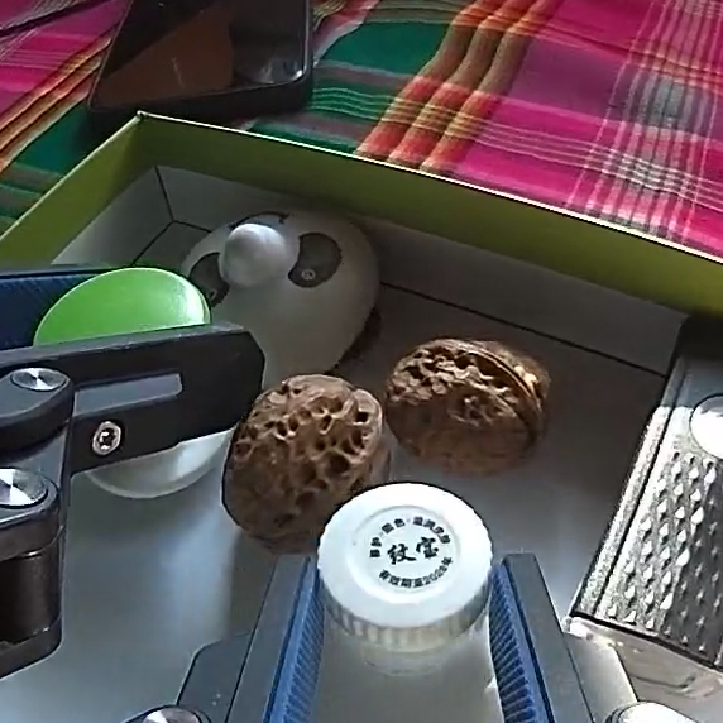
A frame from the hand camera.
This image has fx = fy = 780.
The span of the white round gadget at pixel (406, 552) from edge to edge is 0.025 metres.
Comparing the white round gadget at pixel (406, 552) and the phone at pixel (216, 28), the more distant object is the phone.
